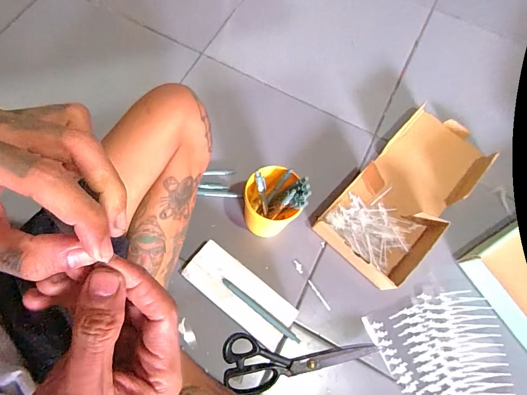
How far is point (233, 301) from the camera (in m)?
0.523
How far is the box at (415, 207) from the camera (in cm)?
60.7
